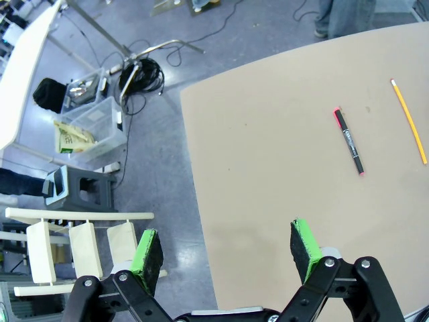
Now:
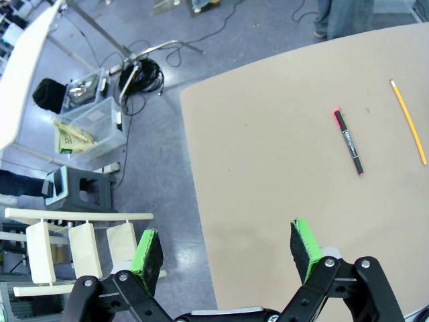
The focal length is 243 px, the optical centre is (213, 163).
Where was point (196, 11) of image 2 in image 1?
[196, 10]
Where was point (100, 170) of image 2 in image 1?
[100, 170]
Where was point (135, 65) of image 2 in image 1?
[136, 65]
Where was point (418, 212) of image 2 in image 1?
[419, 211]
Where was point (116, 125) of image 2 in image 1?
[117, 125]
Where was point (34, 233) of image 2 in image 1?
[34, 232]
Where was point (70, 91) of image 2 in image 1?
[71, 91]
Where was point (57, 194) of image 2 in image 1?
[58, 194]
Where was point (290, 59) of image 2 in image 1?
[290, 58]
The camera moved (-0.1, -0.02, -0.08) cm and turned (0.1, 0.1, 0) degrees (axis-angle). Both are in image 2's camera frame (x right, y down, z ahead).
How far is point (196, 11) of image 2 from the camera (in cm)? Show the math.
In image 1: (196, 10)
Lens distortion: too large to triangulate
Depth by eye: about 184.7 cm
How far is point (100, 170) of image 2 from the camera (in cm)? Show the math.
In image 1: (100, 170)
Lens distortion: too large to triangulate
Depth by eye: about 174.5 cm
